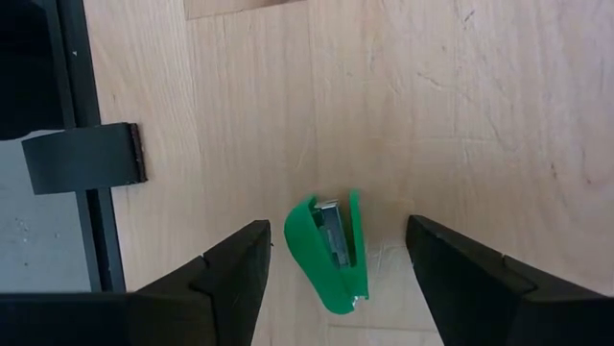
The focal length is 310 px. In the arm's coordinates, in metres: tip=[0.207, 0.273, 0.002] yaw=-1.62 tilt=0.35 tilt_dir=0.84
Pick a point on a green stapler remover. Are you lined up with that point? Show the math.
Green stapler remover: pixel (331, 252)
Spot straight below the gripper: (338, 227)
Gap right in the picture ≈ -0.001 m
Gap up in the picture ≈ -0.005 m
Picture right, in the arm's axes = (cos(yaw), sin(yaw)) = (cos(-1.62), sin(-1.62)) = (-0.049, -0.999)
Picture up, in the arm's axes = (-sin(yaw), cos(yaw)) = (0.999, -0.049)
Move = gap right * picture right + gap up * picture up = -0.001 * (-0.049, -0.999) + (-0.005) * (0.999, -0.049) = (-0.005, 0.001) m
New position = tip + move = (0.207, 0.273) + (-0.005, 0.001) = (0.202, 0.274) m
Distance to move = sqrt((-0.005)^2 + 0.001^2) = 0.005 m
Lined up (within 0.02 m)? 0.005 < 0.02, so yes
